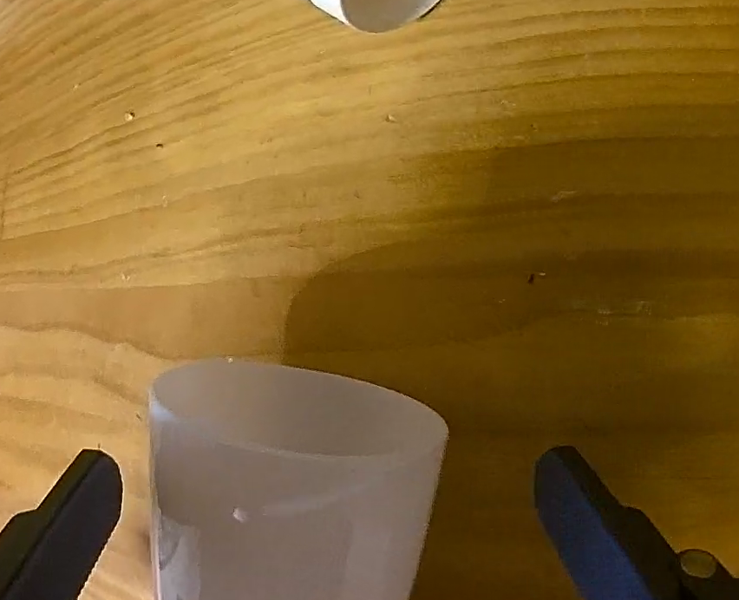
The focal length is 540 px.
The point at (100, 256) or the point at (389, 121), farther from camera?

The point at (100, 256).

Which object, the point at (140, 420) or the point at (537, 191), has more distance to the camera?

The point at (140, 420).

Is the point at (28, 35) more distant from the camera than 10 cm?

Yes.

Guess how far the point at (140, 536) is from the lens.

Approx. 17.9 cm.

